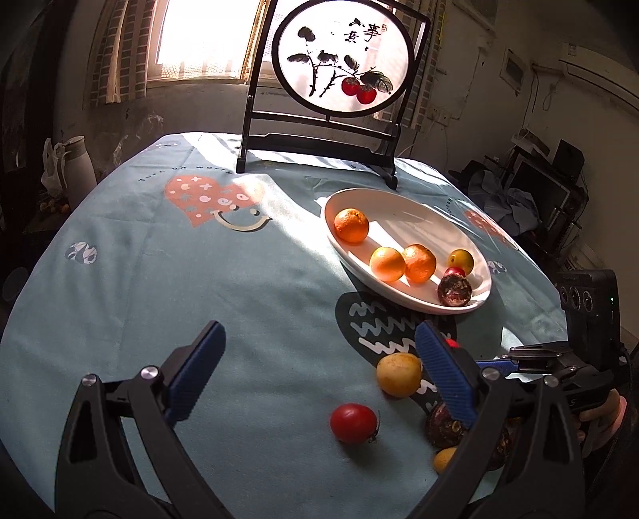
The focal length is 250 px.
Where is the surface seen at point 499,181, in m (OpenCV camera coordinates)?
(1.083, -0.441, 1.144)

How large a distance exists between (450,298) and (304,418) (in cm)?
19.9

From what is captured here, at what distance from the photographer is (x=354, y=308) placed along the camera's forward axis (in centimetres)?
24.1

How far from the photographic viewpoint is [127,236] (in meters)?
0.226

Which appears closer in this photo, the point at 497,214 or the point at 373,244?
the point at 373,244

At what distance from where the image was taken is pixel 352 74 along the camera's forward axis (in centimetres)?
41.8

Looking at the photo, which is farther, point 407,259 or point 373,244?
point 373,244

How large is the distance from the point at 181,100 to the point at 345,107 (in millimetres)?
824

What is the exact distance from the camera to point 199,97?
82.3cm

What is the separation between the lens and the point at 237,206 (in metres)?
0.329

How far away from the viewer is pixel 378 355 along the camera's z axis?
0.673ft

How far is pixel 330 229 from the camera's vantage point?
11.58 inches

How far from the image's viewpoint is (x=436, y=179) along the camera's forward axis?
26.64 inches

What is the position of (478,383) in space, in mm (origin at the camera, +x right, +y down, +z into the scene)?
(53, 43, 62)

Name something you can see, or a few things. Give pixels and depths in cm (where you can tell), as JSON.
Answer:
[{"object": "black-framed round painted screen", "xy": [344, 60], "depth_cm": 39.8}, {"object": "white oval plate", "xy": [403, 212], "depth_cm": 40.9}, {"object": "yellow fruit", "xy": [398, 374], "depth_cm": 16.1}, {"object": "white jug", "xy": [78, 168]}]

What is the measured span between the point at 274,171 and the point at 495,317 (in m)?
0.450

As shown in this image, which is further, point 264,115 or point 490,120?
point 490,120

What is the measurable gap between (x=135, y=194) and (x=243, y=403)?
1.059 feet
